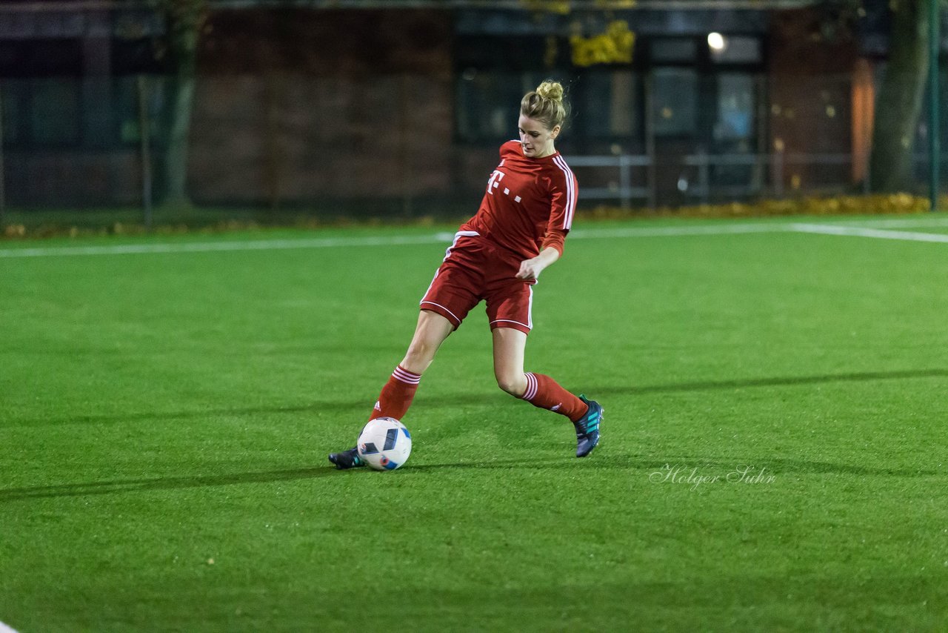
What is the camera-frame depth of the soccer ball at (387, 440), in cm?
1150.0
